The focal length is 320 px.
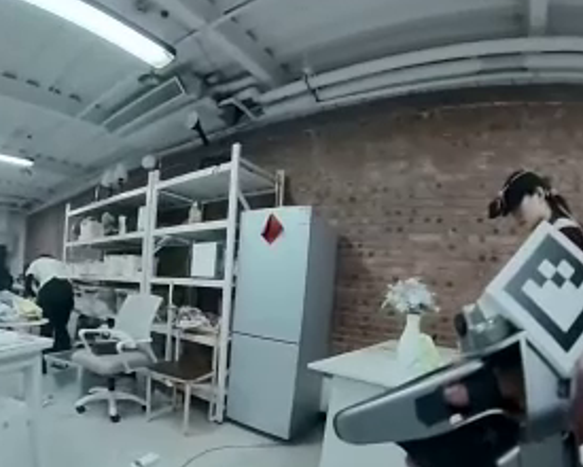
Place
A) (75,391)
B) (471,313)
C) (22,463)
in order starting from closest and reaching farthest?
(471,313) < (22,463) < (75,391)

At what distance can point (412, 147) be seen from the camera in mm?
2453

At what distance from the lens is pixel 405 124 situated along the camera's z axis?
2.51 m

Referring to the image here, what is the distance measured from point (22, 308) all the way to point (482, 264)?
10.264 ft

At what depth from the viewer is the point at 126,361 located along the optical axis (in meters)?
1.89

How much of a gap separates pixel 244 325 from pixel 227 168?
116.0 centimetres

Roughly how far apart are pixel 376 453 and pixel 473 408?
3.290 feet

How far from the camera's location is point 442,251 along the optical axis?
2215 millimetres

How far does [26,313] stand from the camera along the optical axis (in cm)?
165.0

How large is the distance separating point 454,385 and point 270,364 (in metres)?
1.96

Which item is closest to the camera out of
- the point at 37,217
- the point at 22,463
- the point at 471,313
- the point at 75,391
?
the point at 471,313

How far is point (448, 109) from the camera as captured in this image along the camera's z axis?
7.788 ft

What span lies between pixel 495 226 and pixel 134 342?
2.65 meters

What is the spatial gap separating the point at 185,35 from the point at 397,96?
1.70m

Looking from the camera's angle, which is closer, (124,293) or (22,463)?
(22,463)

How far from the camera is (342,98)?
2594 mm

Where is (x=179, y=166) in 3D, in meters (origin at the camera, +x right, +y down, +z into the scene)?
(-1.279, -0.823, 3.650)

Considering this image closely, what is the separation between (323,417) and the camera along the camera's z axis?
7.414ft

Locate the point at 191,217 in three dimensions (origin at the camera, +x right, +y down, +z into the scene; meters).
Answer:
(-0.837, -0.156, 2.671)

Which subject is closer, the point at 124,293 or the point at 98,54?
the point at 98,54

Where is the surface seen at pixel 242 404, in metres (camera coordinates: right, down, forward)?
(-0.310, 1.188, 2.002)

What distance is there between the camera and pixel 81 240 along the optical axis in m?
3.38

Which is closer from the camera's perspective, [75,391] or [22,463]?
[22,463]
